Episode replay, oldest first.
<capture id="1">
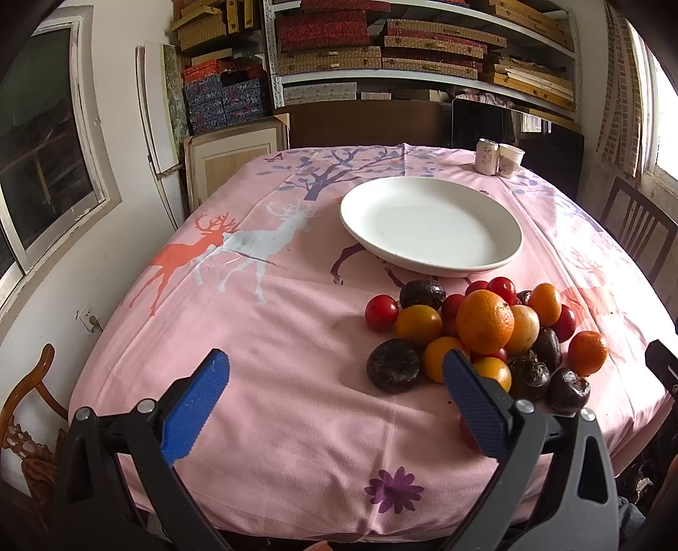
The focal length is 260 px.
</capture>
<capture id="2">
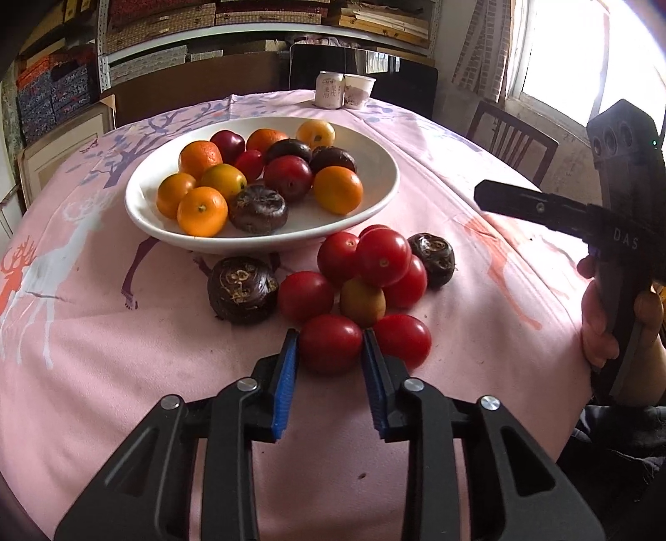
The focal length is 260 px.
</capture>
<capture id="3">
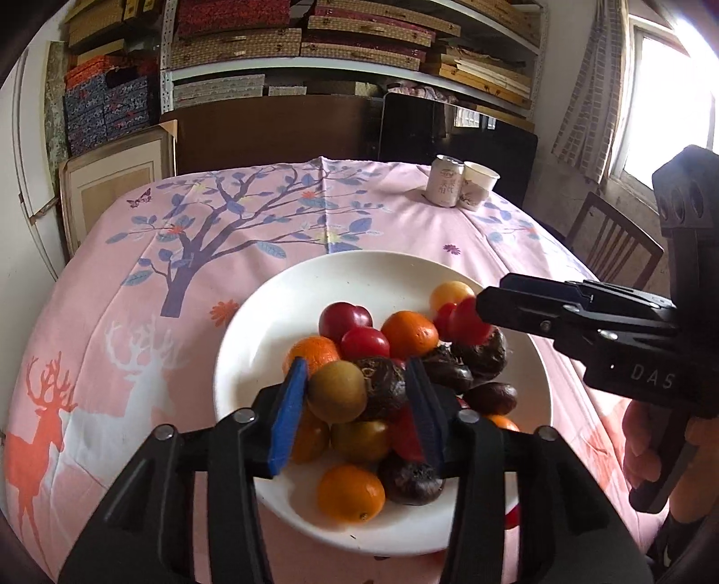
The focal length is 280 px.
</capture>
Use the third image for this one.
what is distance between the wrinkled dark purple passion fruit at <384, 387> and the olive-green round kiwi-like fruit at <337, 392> 0.027 meters
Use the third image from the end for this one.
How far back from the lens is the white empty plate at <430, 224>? 0.355 meters
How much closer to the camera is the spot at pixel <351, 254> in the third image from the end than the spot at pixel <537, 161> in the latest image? 0.922 meters
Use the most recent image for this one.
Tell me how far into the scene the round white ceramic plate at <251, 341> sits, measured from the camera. 0.194 meters
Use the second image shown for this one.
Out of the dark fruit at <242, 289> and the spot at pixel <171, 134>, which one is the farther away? The spot at pixel <171, 134>
